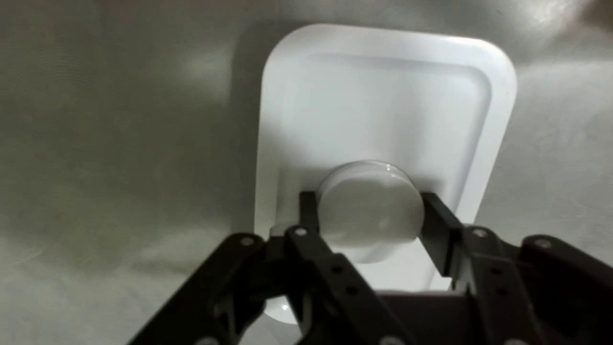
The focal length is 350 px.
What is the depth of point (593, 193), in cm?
19.1
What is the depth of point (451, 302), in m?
0.093
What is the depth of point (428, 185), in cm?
17.8
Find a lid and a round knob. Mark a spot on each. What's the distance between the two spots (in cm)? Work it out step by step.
Lid: at (378, 110), depth ≈ 16.2 cm
Round knob: at (368, 216), depth ≈ 16.5 cm
Gap in the image plane ≈ 4.9 cm
Depth gap = 16.5 − 16.2 = 0.3 cm
Distance = √(gap in the image plane² + depth gap²) = √(4.9² + 0.3²) = 4.9 cm
